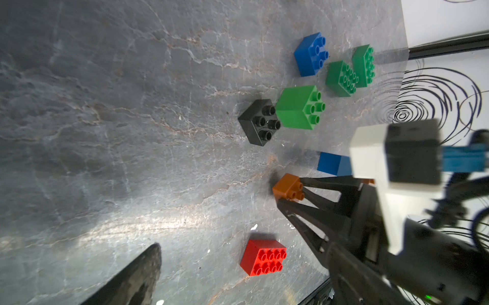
In the gripper's frame, the blue brick sits relative to its pointing line, up or down, at 10 centimetres up.
The lateral correction needed for the blue brick is to the right.
The approach-axis offset between the TCP and the blue brick is 16 centimetres.
